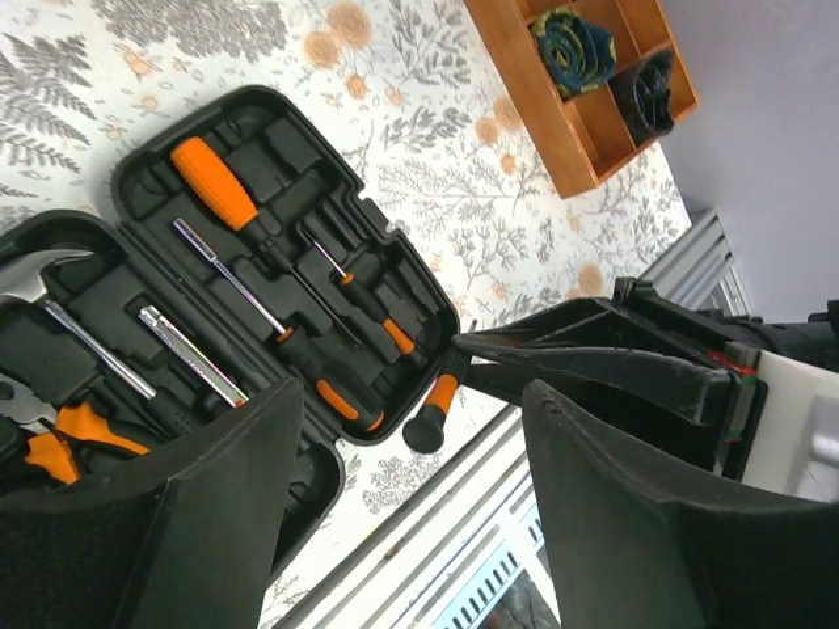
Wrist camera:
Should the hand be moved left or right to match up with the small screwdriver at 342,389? My answer: left.
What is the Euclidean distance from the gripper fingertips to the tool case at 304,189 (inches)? Distance is 11.1in.
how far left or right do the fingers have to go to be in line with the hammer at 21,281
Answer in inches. Roughly 8.5in to the left for the hammer at 21,281.
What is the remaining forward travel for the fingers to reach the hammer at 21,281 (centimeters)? Roughly 11.3cm ahead of the tips.
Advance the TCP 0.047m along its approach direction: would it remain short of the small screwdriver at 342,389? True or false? True
